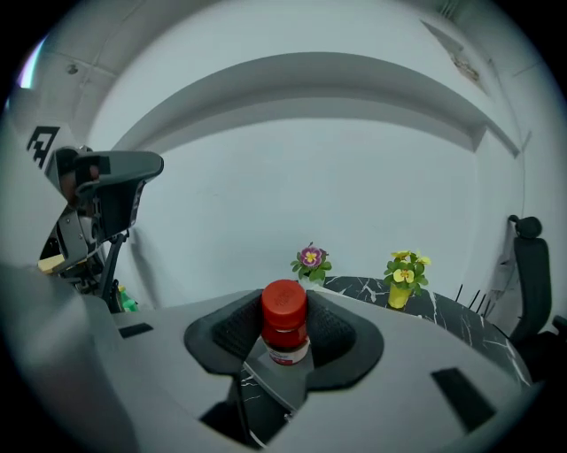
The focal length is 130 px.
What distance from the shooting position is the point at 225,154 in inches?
18.89

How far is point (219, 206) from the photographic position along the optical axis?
521 mm

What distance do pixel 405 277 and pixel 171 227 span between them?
0.963 metres

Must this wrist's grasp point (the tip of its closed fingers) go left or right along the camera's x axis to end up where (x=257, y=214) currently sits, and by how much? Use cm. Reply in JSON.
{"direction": "left", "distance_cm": 9.8}

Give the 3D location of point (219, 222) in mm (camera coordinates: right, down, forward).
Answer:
(-279, -8, 533)

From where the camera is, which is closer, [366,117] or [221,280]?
[366,117]

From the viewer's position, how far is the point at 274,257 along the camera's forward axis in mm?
523

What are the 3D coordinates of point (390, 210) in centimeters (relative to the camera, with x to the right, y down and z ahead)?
(39.6, -5.4, 42.6)

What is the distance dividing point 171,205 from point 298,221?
64.4 cm

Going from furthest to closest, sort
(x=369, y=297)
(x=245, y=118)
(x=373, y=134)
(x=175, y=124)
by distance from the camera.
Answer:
(x=175, y=124), (x=245, y=118), (x=373, y=134), (x=369, y=297)

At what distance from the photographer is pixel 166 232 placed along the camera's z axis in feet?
1.971

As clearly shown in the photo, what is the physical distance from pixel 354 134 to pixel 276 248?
52.3 cm

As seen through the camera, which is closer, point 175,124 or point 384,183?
point 384,183

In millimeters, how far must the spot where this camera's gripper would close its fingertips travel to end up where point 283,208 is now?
393

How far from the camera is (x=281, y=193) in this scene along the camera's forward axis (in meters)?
0.475

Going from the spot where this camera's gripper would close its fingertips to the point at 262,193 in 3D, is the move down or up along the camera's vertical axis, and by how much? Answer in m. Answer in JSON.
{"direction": "up", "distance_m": 0.169}

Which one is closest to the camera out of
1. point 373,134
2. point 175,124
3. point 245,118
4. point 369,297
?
point 369,297

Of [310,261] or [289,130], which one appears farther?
[289,130]

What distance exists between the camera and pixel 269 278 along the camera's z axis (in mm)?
544

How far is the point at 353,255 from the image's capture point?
0.474 meters

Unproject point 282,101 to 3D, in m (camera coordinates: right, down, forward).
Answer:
(-0.011, -0.482, 0.411)

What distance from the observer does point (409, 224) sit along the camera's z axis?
419mm

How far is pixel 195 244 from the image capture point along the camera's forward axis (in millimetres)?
576

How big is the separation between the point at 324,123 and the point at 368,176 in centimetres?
25.2

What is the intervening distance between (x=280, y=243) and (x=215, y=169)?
0.407 m

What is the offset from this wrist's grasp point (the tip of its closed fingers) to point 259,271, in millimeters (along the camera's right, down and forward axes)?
(-103, 146, 438)

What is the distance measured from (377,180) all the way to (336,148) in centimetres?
19.1
